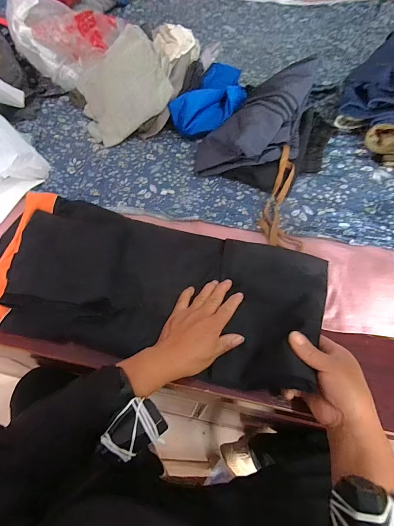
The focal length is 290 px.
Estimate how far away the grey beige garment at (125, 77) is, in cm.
64.3
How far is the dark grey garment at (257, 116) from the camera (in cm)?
57.9
